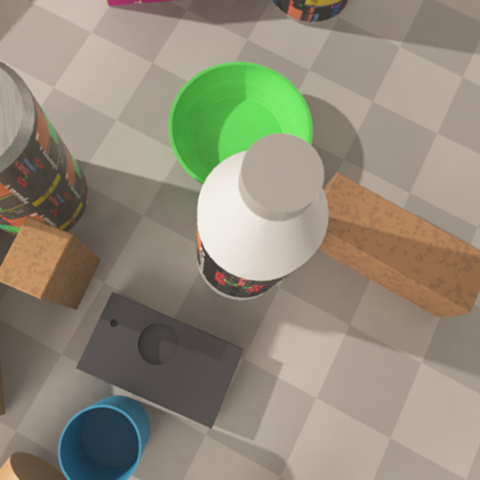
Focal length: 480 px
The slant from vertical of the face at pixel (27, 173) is 0°.
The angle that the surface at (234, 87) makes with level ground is 47°.
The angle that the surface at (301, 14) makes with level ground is 90°.
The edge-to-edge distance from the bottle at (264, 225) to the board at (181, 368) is 2.7 centimetres.
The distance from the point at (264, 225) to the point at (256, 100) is 18.9 centimetres.
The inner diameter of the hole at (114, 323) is 0.5 centimetres.
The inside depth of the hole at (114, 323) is 0.6 centimetres.
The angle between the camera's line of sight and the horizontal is 76°.
